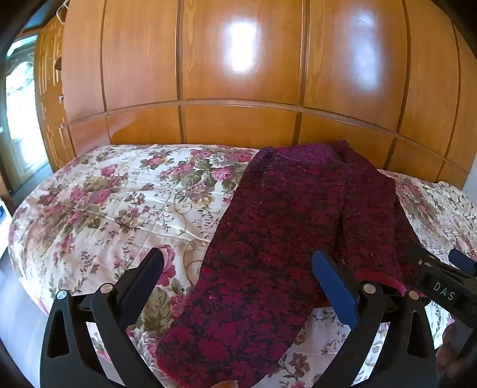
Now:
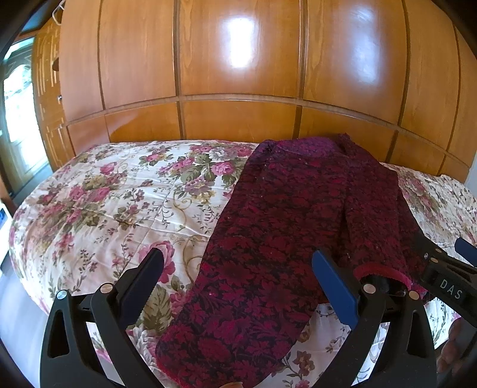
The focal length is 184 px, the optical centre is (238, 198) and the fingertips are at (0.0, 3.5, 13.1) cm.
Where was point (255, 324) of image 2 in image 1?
[253, 326]
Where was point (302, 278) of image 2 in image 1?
[299, 283]
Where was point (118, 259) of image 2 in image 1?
[119, 261]
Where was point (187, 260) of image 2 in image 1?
[187, 263]
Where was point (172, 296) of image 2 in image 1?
[172, 299]
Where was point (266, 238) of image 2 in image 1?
[265, 244]
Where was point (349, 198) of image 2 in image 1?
[347, 205]
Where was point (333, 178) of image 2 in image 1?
[331, 186]
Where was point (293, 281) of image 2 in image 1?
[290, 285]
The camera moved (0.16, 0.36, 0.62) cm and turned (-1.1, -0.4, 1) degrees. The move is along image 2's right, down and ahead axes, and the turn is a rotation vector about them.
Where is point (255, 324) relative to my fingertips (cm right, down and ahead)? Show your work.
Match in image 1: (253, 326)
Lens distortion: too large to triangulate
Depth ≈ 12.0 cm
Right of the camera ≈ 1.3 cm
Down from the camera ≈ 10.0 cm
Offset = (right, down, depth) - fingertips = (1.3, 10.0, 12.0) - (0.0, 3.5, 13.1) = (1.3, 6.5, -1.1) cm
Would the fingertips close on that exact spot? no
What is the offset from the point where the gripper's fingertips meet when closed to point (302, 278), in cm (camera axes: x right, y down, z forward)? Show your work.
Match in image 1: (299, 283)
Lens distortion: too large to triangulate
Depth ≈ 15.5 cm
Right of the camera ≈ 6.1 cm
Down from the camera ≈ 7.6 cm
Offset = (right, down, depth) - fingertips = (6.1, 7.6, 15.5) - (0.0, 3.5, 13.1) = (6.1, 4.1, 2.4) cm
Would the fingertips close on that exact spot? no
